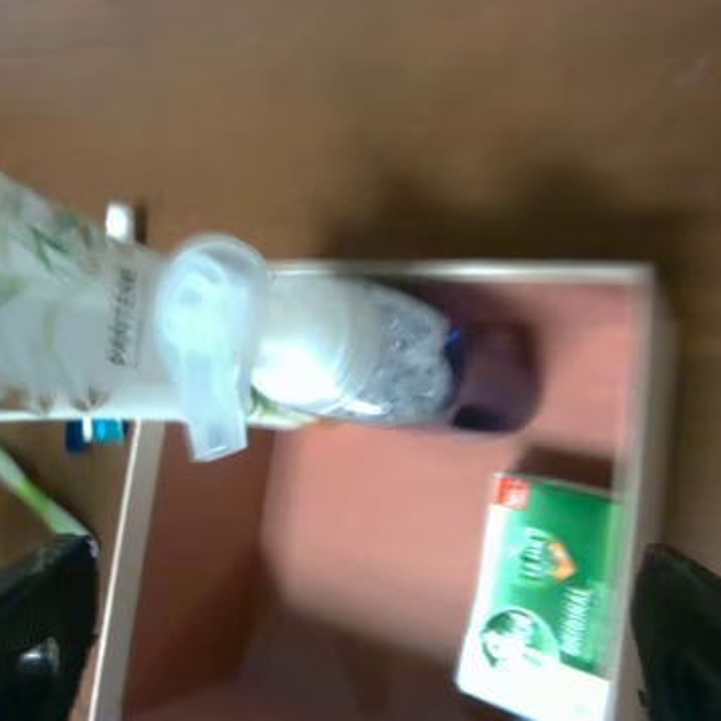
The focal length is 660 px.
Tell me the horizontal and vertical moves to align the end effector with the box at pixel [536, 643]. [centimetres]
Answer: 6.4 right and 12.0 down
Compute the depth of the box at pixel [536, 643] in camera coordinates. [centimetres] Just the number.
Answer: 23.4
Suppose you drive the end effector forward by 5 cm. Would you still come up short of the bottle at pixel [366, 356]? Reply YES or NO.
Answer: YES
